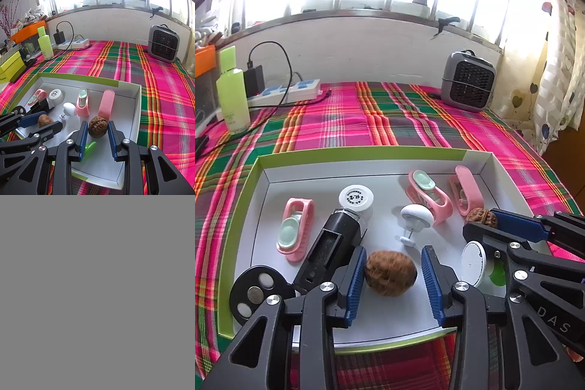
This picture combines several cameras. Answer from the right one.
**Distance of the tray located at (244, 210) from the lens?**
108 mm

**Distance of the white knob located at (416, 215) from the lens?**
132 mm

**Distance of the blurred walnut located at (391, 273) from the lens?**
97 mm

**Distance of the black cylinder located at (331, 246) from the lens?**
105 mm

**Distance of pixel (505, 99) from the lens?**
517 mm

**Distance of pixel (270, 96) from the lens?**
272 mm

